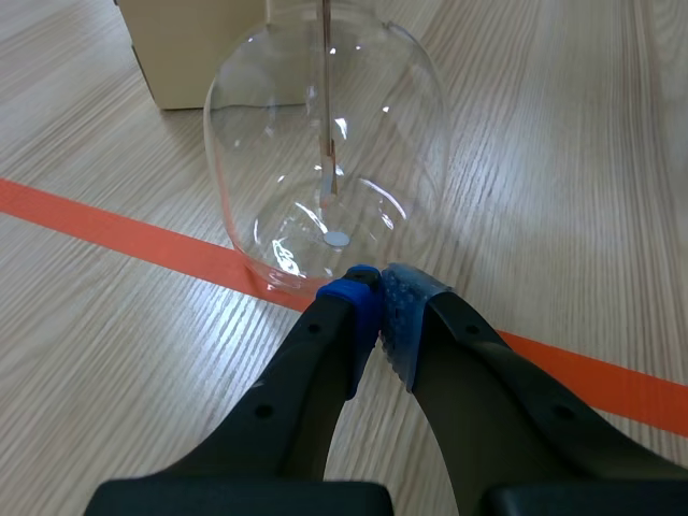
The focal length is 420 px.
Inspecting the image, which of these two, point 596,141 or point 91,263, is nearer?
point 91,263

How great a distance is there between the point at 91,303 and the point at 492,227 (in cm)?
18.4

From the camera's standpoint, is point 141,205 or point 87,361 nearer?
point 87,361

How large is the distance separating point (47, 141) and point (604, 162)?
0.319 meters

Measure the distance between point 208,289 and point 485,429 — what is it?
5.43 inches

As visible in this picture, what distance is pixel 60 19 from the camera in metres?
0.344

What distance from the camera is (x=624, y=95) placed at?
0.868 ft

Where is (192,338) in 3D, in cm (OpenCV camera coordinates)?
(-6.3, 2.9, 17.1)

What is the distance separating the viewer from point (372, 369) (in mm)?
160

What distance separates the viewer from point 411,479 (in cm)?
13.8

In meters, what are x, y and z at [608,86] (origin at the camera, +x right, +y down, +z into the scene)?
(0.169, -0.117, 0.270)

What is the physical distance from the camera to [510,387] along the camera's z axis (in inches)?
2.86

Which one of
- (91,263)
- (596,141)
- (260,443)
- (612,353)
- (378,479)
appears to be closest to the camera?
(260,443)

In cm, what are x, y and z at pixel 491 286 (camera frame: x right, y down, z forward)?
(6.2, 0.8, 18.2)

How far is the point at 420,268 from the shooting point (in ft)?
0.619

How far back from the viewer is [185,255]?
0.196m

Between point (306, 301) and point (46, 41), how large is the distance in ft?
1.050

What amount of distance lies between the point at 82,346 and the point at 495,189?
203 mm

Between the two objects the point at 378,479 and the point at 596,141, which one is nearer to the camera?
the point at 378,479

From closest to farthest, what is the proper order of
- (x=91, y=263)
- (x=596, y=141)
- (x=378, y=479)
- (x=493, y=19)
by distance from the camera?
(x=378, y=479)
(x=91, y=263)
(x=596, y=141)
(x=493, y=19)

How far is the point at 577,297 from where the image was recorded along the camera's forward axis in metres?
0.178

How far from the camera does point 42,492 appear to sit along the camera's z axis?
0.139m

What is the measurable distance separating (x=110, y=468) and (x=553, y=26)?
1.271 feet
